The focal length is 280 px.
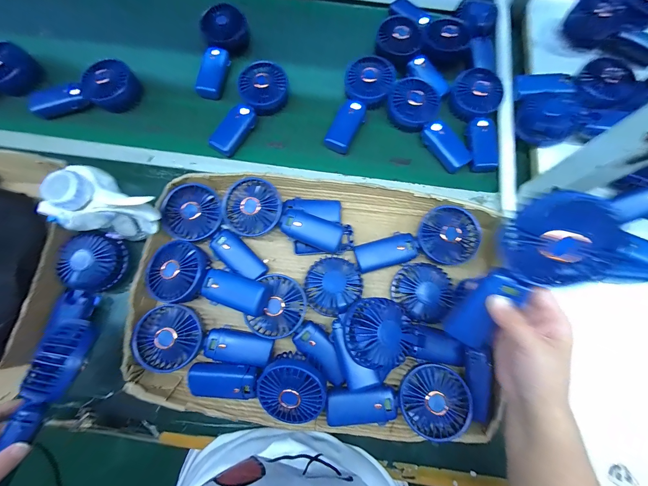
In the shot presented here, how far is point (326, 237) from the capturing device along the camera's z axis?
1.377ft

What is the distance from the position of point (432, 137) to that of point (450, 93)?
107 millimetres

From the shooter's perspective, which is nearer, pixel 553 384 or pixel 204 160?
pixel 553 384

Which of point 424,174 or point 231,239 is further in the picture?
point 424,174

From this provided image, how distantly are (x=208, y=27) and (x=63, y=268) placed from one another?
0.49 metres

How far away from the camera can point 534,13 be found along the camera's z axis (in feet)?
1.74

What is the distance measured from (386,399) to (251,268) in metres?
0.26

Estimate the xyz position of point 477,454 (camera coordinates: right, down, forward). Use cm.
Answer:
(20.9, 28.8, 38.0)

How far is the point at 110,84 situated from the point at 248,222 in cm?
36.6

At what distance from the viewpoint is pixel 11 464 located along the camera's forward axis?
27.2cm

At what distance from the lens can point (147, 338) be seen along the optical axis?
15.01 inches

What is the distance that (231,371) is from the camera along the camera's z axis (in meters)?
0.37

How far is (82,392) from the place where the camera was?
399mm

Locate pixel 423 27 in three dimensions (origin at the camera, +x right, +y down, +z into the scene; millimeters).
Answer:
(185, -402, 519)

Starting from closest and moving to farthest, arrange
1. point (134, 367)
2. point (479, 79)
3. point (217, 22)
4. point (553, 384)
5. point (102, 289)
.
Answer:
point (553, 384) → point (134, 367) → point (102, 289) → point (479, 79) → point (217, 22)

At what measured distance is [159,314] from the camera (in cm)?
39.1

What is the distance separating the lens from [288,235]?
16.75 inches

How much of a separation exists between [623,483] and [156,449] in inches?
44.84

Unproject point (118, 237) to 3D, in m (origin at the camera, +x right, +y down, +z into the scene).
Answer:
(-0.298, -0.009, 0.404)

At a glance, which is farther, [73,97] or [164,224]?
[73,97]

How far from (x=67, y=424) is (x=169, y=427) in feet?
0.45

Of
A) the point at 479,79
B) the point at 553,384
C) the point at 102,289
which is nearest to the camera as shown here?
the point at 553,384

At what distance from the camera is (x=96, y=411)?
39.0 cm
